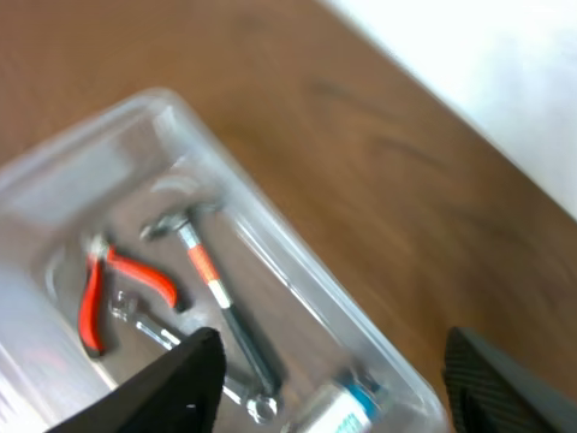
**Question:** which way should the gripper go, right or left, to line up with the pliers near (102, 256)?
**Answer:** left

**Question:** To be centred horizontally in the shot, must the container near (140, 160) move to the right or to the left?
**Answer:** right

